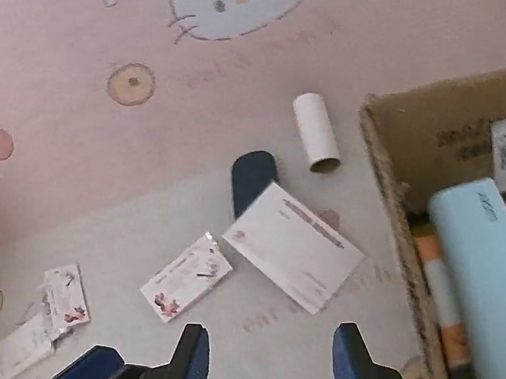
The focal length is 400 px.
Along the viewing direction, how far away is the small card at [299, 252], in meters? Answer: 0.444 m.
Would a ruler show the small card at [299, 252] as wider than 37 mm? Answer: yes
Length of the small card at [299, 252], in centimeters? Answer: Probably 13.9 cm.
